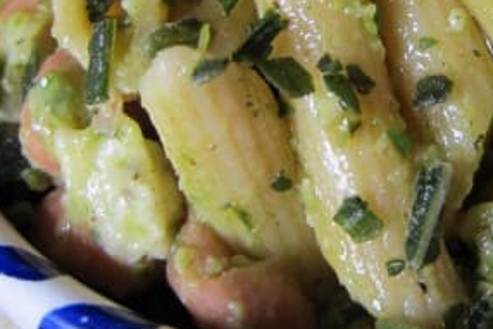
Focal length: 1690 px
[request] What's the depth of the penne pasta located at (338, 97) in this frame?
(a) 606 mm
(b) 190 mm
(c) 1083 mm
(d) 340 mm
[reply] b
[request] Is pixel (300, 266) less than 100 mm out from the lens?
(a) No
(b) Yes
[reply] a
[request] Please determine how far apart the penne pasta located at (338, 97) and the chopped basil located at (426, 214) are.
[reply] 16 mm
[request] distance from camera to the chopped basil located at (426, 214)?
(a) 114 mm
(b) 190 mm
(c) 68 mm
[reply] b
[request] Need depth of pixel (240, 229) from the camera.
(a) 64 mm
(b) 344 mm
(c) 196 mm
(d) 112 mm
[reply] c
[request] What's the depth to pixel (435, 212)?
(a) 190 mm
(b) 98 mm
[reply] a
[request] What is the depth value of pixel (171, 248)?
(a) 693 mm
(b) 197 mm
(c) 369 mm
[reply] b
